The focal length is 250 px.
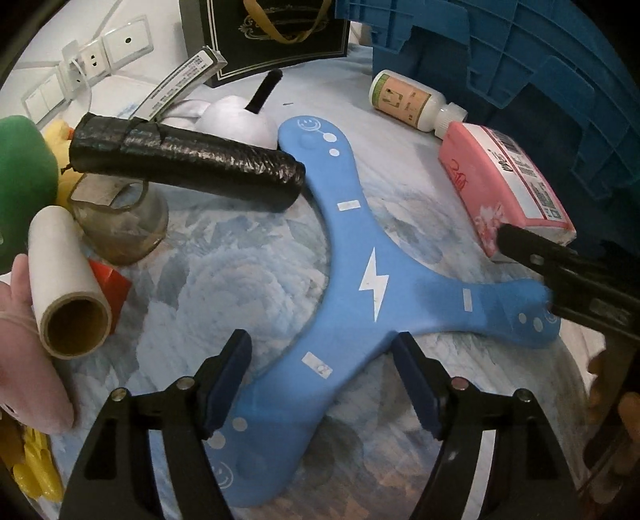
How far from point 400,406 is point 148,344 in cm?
14.0

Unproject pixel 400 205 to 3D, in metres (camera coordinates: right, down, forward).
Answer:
(0.056, -0.042, 0.162)

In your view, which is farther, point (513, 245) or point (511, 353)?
point (511, 353)

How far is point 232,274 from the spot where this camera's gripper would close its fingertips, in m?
0.057

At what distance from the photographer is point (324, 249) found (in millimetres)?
142

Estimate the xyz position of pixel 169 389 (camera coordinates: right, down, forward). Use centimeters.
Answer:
(-5.3, 4.3, 6.6)

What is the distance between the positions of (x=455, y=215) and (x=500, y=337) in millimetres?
94

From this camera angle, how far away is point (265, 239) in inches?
5.60

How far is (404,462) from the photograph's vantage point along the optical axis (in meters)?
0.093

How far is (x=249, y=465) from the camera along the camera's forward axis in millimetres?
85

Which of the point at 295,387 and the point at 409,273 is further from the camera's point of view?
the point at 409,273

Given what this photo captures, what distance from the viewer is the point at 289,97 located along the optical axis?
0.231 m

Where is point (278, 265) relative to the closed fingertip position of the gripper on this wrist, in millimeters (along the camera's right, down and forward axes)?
(-23, -35, 5)

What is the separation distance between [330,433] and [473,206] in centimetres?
17.5

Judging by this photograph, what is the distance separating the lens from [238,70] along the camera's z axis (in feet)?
0.860

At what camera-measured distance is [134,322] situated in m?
0.112

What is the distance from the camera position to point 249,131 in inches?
5.63

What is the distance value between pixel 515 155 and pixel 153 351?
28.4 cm

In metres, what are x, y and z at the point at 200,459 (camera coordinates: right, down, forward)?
(-0.030, 0.049, 0.042)

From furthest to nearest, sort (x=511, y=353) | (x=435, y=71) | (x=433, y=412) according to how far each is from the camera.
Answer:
(x=435, y=71) > (x=511, y=353) > (x=433, y=412)

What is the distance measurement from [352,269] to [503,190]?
4.42 inches

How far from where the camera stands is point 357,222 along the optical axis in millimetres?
143

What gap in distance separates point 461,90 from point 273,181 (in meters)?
0.206

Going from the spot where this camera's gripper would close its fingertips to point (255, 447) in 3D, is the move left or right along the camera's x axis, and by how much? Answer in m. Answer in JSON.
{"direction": "left", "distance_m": 0.030}

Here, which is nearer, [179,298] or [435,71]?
[179,298]

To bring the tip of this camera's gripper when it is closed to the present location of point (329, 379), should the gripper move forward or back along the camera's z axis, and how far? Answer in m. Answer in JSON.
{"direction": "back", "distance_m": 0.026}

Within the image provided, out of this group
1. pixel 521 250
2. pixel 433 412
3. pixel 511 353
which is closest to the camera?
pixel 433 412
